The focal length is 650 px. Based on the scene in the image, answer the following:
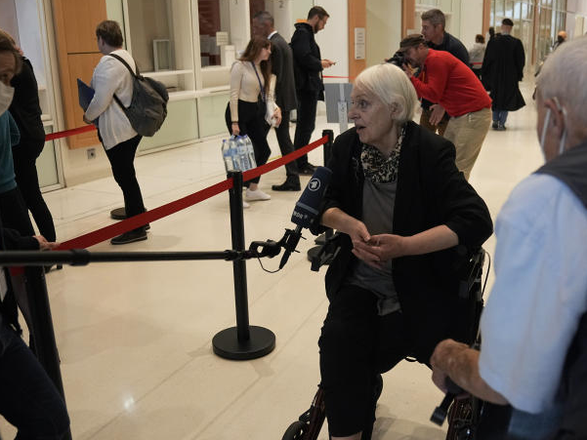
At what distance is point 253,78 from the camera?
20.4 feet

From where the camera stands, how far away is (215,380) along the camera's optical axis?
10.8ft

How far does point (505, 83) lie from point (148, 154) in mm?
6263

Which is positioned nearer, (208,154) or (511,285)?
(511,285)

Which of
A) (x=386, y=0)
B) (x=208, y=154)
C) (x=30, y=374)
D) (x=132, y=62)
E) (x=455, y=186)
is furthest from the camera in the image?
(x=386, y=0)

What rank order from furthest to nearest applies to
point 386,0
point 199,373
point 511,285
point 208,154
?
point 386,0 → point 208,154 → point 199,373 → point 511,285

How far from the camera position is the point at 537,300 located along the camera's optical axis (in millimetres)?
1051

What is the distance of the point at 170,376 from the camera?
3.34 metres

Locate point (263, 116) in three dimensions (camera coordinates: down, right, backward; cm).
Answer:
(-102, -29, -643)

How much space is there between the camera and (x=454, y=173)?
236cm

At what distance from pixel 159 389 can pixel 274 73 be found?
423 centimetres

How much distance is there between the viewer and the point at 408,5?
15936 millimetres

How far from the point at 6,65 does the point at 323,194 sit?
1116mm

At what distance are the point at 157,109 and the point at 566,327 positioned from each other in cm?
462

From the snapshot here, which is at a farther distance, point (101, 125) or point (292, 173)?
point (292, 173)

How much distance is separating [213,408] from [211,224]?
119 inches

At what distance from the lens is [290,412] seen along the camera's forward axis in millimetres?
2961

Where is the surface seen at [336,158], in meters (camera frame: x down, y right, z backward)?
(-0.24, 0.17, -2.55)

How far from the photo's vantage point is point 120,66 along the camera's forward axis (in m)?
5.15

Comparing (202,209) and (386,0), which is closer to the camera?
(202,209)

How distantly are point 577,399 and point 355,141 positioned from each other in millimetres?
1630

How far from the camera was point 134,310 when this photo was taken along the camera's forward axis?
13.7 ft

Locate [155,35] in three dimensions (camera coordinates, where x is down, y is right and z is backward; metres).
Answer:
(-2.85, -2.11, -10.25)
